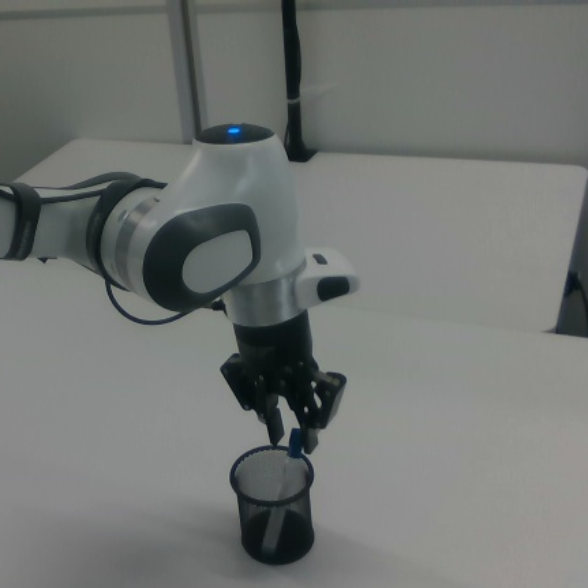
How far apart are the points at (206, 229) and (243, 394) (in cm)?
26.5
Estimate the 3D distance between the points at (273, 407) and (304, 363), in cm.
9.6
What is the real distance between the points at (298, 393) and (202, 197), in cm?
25.3
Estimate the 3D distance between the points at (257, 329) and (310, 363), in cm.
7.0
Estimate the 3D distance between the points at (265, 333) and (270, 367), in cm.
4.0
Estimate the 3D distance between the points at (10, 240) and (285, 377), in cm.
30.5
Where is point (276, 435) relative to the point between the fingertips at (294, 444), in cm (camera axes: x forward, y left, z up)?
0.2, 1.9, 0.9
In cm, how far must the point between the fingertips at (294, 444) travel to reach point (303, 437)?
3.5
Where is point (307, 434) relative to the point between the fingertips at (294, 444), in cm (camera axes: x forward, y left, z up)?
-3.2, -1.0, 1.4
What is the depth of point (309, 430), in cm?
86.1
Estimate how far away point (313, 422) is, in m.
0.851
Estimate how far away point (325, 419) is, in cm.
83.0
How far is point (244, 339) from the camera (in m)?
0.797
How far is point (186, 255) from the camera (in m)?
0.665
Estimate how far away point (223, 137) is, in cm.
69.2
